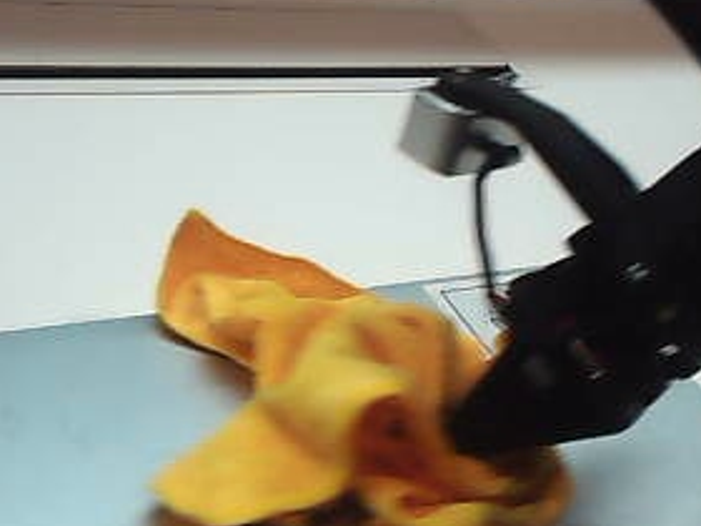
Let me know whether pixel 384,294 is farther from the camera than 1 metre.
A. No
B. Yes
A
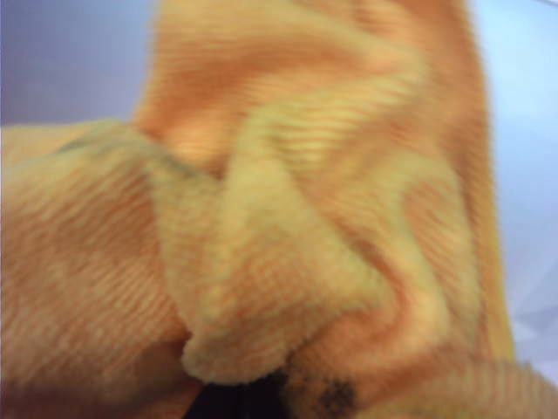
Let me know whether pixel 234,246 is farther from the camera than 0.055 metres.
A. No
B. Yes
B
